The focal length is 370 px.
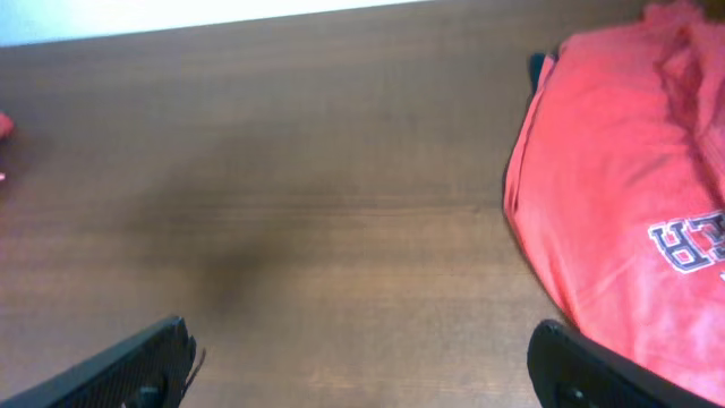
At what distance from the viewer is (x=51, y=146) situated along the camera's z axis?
0.553 metres

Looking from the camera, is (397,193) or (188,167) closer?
(397,193)

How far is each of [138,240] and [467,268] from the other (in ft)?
1.272

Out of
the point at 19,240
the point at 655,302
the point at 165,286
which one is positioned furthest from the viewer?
the point at 19,240

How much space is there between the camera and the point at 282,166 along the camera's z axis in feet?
1.574

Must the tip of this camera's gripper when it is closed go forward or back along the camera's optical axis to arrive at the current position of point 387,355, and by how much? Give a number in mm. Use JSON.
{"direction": "forward", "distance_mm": 252}

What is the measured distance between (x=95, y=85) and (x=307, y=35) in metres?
0.370

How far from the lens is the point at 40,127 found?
22.81 inches

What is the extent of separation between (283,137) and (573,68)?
0.397m

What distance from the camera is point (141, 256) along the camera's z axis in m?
0.435

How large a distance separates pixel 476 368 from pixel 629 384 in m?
0.301

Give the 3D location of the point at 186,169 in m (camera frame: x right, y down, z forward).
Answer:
(-0.235, -0.045, 0.497)

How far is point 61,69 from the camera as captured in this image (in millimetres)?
655

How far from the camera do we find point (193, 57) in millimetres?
627

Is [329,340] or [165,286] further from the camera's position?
[165,286]

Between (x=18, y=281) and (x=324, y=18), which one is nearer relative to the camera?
(x=18, y=281)

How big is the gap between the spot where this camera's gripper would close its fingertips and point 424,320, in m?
0.284

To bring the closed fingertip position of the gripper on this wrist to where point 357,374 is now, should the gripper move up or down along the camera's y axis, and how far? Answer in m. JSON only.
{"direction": "down", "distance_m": 0.125}

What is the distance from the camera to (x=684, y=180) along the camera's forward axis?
1.250 ft

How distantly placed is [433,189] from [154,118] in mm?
434

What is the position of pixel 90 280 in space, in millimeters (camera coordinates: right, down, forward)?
(-315, 91, 426)

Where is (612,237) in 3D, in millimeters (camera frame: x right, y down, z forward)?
(248, 34, 357)

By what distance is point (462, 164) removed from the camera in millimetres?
447

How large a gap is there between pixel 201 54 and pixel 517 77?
0.513 metres

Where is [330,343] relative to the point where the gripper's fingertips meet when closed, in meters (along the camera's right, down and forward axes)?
(-0.028, 0.103, 0.264)

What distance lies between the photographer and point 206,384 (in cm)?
35.2

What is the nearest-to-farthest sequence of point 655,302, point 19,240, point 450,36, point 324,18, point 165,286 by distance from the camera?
1. point 655,302
2. point 165,286
3. point 19,240
4. point 450,36
5. point 324,18
